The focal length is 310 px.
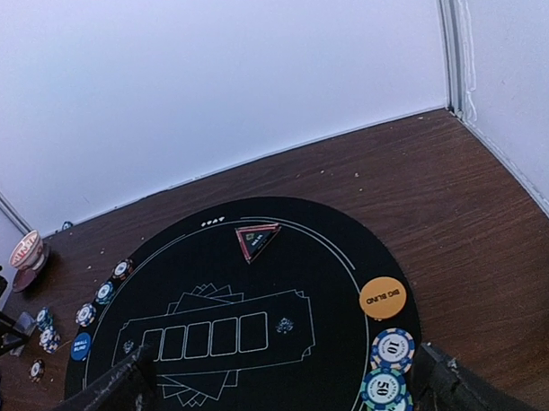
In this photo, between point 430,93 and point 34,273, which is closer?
point 430,93

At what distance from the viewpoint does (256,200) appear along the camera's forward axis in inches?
18.97

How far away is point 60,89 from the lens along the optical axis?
0.495 m

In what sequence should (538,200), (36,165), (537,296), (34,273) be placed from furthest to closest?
(36,165) > (34,273) > (538,200) > (537,296)

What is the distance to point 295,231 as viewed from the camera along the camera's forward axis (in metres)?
0.404

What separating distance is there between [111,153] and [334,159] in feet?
1.539

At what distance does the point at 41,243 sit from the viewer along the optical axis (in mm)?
595

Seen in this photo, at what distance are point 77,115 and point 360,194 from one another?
1.901 ft

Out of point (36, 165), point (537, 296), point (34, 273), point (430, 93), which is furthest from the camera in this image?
point (36, 165)

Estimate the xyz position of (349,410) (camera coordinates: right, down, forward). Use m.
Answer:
(0.065, 0.179, 0.218)

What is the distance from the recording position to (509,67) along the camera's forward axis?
327 mm

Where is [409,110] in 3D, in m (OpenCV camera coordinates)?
(0.263, -0.186, 0.539)

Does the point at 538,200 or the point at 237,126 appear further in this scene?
the point at 237,126

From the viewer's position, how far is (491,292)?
0.244 metres

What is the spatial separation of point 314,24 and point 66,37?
1.533ft

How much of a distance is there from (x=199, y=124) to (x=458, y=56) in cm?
50.9

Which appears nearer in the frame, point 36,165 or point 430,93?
point 430,93

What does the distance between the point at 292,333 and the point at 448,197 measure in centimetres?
25.8

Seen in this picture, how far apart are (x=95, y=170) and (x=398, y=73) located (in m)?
0.676

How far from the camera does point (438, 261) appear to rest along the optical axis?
0.974 ft

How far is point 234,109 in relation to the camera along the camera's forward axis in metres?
0.547

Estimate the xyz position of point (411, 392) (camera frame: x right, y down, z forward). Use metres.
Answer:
(0.117, 0.162, 0.210)

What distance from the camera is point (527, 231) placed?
26.9cm
